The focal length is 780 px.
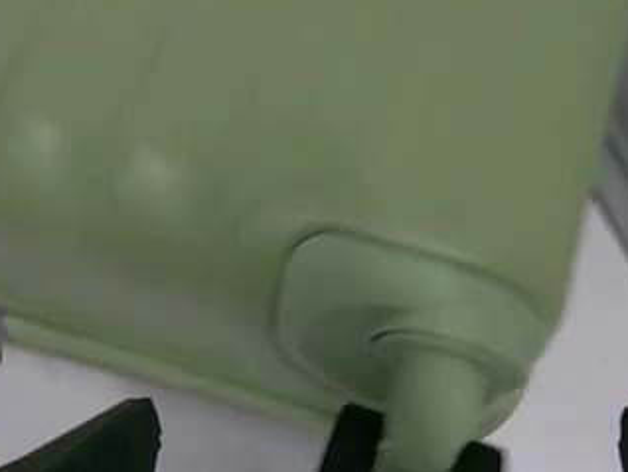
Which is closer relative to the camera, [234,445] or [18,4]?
[18,4]

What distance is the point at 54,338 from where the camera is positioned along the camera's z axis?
29.0 centimetres

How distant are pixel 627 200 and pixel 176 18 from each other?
1.142ft

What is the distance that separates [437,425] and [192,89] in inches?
4.26

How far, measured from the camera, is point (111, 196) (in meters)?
0.21

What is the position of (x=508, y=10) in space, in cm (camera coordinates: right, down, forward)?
(5.7, -6.5, 22.7)

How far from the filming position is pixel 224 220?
0.665ft

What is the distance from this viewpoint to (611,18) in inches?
9.17

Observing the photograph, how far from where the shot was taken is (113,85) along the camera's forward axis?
214 millimetres

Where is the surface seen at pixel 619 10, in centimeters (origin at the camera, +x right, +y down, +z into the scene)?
(9.4, -6.9, 23.6)

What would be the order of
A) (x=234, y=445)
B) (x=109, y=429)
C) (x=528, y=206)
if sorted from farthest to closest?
1. (x=234, y=445)
2. (x=528, y=206)
3. (x=109, y=429)

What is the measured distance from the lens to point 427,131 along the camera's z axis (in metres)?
0.21

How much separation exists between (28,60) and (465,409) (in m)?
0.15

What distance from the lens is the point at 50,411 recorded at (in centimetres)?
41.6

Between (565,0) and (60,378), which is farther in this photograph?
(60,378)

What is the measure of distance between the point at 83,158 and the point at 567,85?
13.2cm

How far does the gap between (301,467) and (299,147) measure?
9.50 inches

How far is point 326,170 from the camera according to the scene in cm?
20.2

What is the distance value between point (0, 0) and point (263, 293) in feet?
0.35

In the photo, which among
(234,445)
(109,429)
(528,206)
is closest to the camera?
(109,429)

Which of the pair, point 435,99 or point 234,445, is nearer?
point 435,99

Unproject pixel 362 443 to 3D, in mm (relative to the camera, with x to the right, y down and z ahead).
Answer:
(13, 55, 203)

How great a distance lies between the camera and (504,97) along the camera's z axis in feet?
0.70
